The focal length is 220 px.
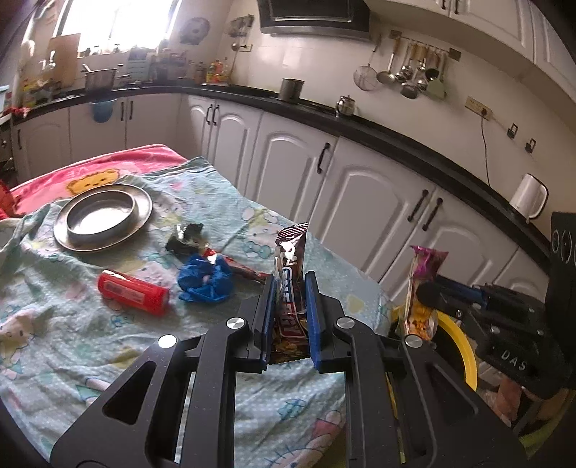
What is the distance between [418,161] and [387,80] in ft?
2.432

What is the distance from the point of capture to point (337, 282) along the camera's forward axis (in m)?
0.327

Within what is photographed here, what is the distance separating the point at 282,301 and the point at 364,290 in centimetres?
26.1

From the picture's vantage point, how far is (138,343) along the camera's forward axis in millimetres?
165

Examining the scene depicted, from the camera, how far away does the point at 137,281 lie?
20.2 cm

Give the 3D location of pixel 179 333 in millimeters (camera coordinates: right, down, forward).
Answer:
(-115, 110, 196)

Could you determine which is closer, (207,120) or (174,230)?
(174,230)

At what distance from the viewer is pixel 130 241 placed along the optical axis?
26.7 cm

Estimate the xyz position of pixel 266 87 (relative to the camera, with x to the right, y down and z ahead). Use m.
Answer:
(-0.159, -1.095, 1.459)

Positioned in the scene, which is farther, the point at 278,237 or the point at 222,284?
the point at 222,284

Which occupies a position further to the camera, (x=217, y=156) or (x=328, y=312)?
(x=217, y=156)

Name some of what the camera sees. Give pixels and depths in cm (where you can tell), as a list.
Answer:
- light-blue cartoon cloth (72,342)
- brown snack wrapper (289,252): 12.2 cm
- red tube (133,292): 19.0 cm
- bowl (102,216): 28.4 cm
- red wrapper (245,272): 27.1 cm
- yellow-rimmed trash bin (464,356)

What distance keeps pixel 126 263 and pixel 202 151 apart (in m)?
1.220

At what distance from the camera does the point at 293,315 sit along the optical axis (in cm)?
10.3

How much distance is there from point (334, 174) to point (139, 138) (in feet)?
4.239

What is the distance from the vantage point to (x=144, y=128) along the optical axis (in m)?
1.149

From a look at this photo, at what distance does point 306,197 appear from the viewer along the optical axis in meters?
0.925

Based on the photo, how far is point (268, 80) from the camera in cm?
142.8
